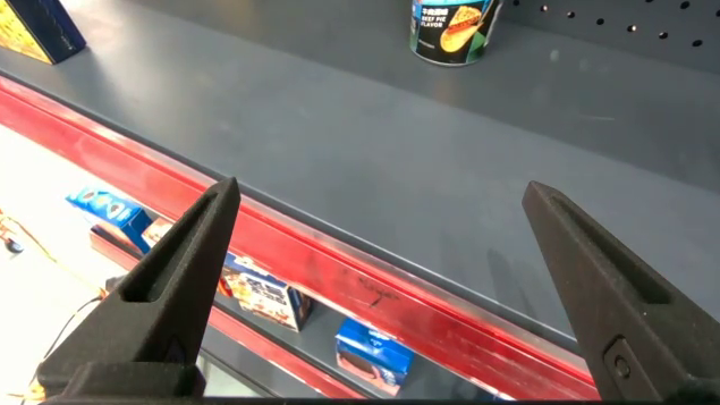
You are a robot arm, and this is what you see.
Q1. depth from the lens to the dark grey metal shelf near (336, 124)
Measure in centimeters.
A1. about 27.6 centimeters

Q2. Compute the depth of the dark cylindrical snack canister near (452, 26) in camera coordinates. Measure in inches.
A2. about 12.1 inches

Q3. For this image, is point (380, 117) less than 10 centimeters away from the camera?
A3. nope

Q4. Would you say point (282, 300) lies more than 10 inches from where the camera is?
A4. yep

